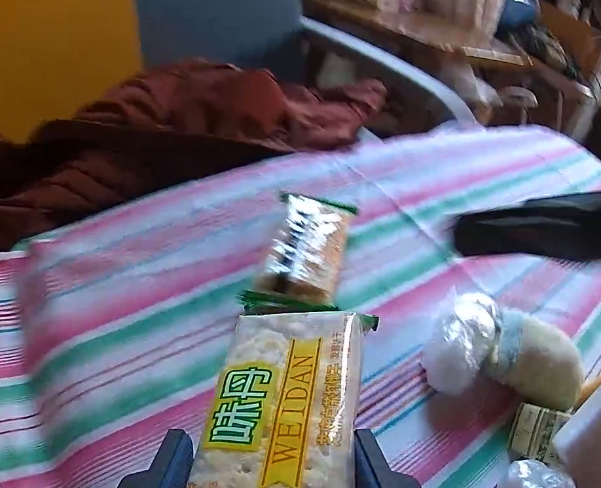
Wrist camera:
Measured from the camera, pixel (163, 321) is 23 cm away.
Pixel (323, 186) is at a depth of 36 cm.
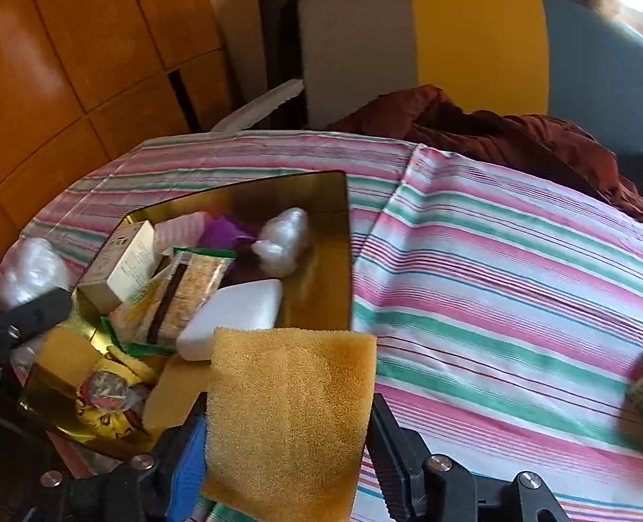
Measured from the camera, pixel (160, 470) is 6 cm away.
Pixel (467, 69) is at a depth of 71 cm.
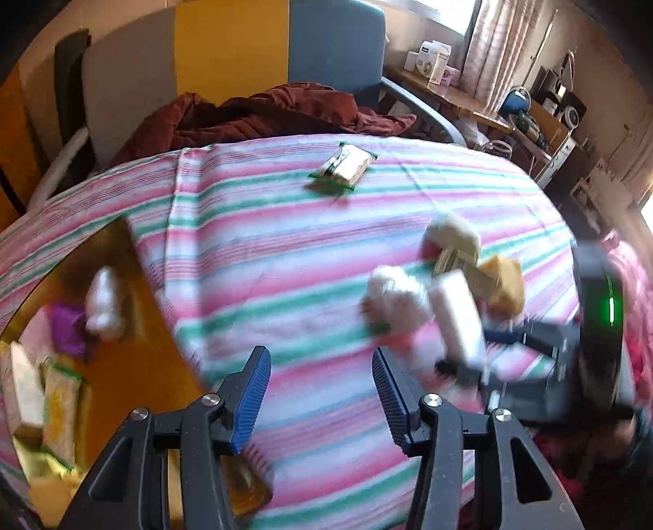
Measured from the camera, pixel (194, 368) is 18 cm away.
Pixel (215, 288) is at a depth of 22 cm.
